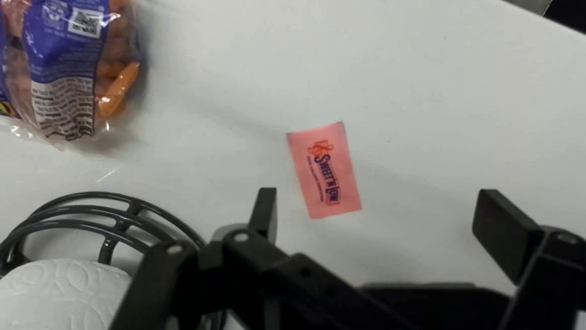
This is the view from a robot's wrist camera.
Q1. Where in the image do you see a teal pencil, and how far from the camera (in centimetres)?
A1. I can't tell, because I don't see any teal pencil.

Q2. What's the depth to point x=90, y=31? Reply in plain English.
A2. The depth is 19.9 cm.

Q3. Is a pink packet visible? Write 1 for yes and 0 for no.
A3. 1

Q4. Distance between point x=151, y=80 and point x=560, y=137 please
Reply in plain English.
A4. Looks like 25.4 cm.

